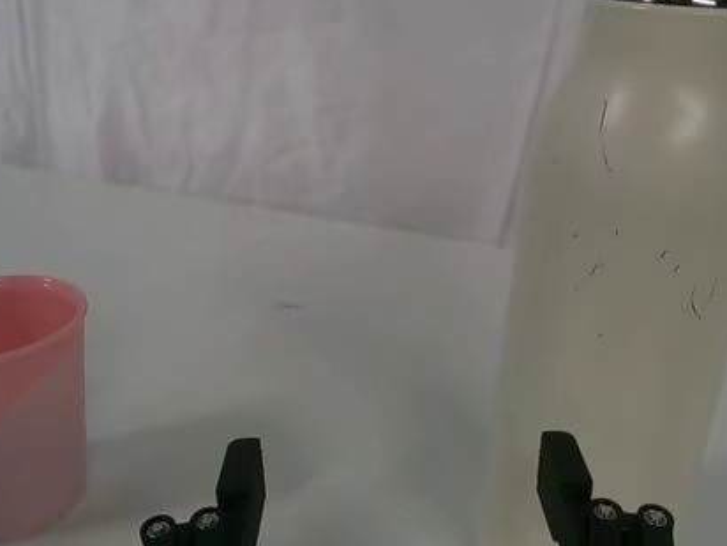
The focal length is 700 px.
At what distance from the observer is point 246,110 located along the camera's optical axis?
0.663 m

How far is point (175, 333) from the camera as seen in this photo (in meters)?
0.416

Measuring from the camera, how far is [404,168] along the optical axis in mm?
629

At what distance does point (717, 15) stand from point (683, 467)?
130mm

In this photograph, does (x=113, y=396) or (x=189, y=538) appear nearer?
(x=189, y=538)

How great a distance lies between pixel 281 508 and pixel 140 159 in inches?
20.63

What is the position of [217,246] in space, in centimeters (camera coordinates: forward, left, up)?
(54.2, 11.3, 2.1)

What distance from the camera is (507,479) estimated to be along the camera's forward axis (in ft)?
0.754

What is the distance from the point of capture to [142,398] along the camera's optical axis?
0.356 metres

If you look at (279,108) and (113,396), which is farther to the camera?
(279,108)

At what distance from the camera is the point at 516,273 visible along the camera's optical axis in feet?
0.697

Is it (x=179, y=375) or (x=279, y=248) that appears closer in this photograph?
(x=179, y=375)

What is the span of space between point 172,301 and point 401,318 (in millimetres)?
149

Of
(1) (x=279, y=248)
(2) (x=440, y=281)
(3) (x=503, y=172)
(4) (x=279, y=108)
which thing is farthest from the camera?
(4) (x=279, y=108)

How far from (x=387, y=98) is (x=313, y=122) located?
7.8cm

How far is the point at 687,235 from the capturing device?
173 mm

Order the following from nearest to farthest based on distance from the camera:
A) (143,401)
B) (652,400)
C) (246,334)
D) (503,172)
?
(652,400) < (143,401) < (246,334) < (503,172)

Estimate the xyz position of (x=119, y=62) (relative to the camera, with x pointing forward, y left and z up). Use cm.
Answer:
(69.2, 24.6, 21.2)

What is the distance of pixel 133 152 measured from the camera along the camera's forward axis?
28.56 inches

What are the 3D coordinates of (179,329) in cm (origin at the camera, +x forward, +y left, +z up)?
(42.1, 11.0, -3.3)

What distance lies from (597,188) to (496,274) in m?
0.338

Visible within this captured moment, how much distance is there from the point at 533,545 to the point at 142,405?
209mm

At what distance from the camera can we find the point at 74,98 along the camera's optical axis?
2.373 ft
